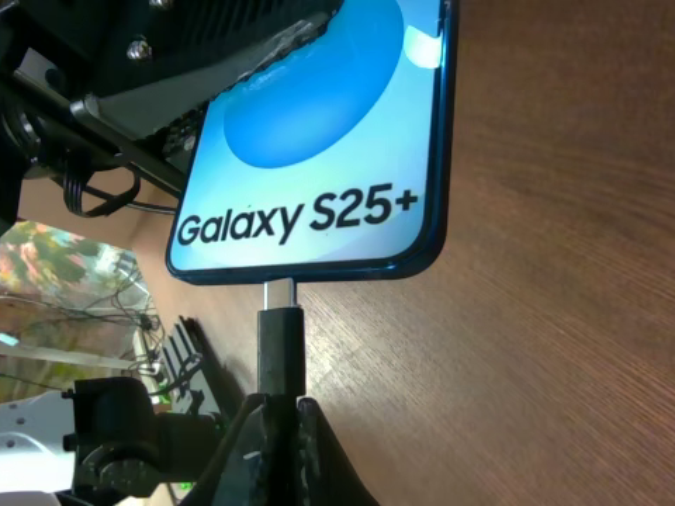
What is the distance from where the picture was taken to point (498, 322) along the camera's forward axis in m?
0.32

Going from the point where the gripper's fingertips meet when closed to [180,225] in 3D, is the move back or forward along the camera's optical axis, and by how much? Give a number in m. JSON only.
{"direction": "forward", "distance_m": 0.032}

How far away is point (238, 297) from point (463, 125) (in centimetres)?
31.8

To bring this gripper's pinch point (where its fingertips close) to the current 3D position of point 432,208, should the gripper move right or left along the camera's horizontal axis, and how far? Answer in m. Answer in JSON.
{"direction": "right", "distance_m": 0.028}

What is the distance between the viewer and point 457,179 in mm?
371

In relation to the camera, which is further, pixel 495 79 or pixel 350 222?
pixel 495 79

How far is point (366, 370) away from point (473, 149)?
19.6 centimetres

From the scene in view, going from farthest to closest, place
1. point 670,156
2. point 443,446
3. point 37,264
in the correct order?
point 37,264 > point 443,446 > point 670,156

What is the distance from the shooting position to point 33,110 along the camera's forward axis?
0.15 meters

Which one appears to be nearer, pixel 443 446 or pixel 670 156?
pixel 670 156

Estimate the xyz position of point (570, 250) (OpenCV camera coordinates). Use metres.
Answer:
(0.143, -0.001, 0.298)

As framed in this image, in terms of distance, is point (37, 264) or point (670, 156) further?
point (37, 264)

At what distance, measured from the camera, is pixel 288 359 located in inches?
3.82

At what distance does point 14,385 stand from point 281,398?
2810 millimetres

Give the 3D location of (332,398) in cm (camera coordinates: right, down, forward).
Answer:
(-0.5, 12.5, 39.5)

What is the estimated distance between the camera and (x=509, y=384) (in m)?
0.30

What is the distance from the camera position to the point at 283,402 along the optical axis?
87mm

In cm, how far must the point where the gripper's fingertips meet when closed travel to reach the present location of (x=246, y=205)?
5.3

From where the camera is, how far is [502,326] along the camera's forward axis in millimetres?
313

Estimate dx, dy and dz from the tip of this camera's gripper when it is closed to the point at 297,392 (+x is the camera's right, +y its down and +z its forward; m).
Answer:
(0.002, -0.005, 0.002)

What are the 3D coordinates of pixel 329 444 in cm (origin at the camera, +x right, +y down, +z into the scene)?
(-0.1, 3.0, 7.1)

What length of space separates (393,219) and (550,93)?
0.30m

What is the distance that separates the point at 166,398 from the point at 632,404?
18.89 inches

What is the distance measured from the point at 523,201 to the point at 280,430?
0.29 metres

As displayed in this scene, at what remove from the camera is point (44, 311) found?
2.69 meters

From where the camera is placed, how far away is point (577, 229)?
298mm

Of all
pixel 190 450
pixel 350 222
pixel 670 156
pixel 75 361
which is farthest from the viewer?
pixel 75 361
